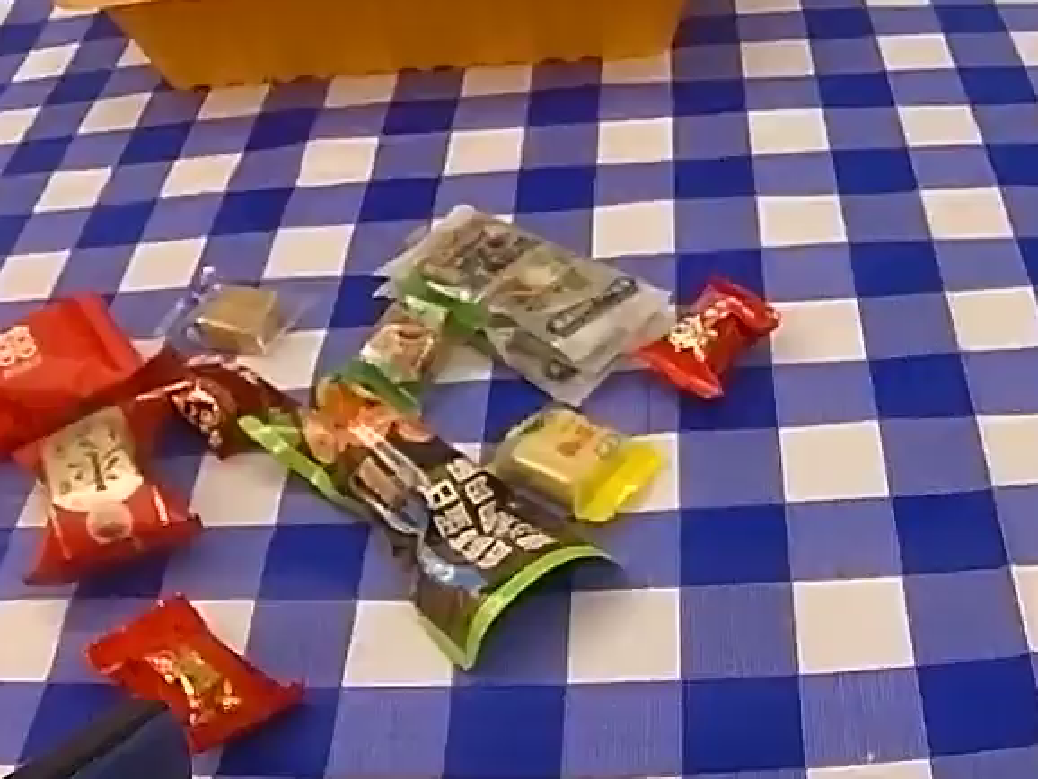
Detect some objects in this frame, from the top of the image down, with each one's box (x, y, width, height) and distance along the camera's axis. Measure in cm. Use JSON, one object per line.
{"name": "clear plastic snack packet", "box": [379, 205, 160, 102], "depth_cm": 41.2}
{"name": "clear plastic snack packet", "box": [485, 269, 187, 137], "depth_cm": 37.6}
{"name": "red snack packet", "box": [632, 278, 147, 122], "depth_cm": 38.0}
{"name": "clear plastic snack packet", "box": [192, 282, 97, 75], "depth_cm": 41.7}
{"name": "red snack packet", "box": [147, 355, 139, 101], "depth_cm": 38.0}
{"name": "black green snack packet", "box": [295, 377, 314, 291], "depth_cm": 33.8}
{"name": "black green snack packet", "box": [237, 391, 124, 119], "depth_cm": 36.7}
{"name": "red snack packet", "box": [20, 397, 181, 186], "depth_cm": 34.0}
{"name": "red snack packet", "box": [86, 596, 217, 156], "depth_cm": 30.9}

